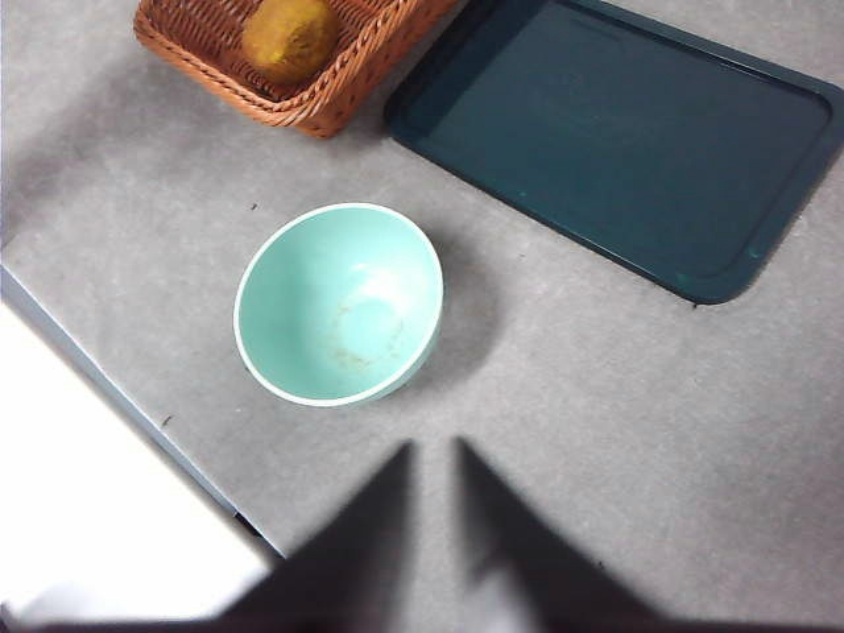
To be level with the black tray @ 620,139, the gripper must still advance 11.5 in.
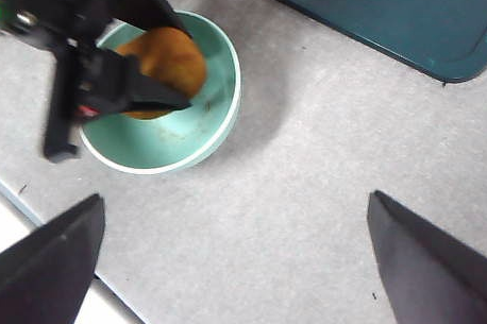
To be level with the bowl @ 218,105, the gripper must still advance 8.9 in.
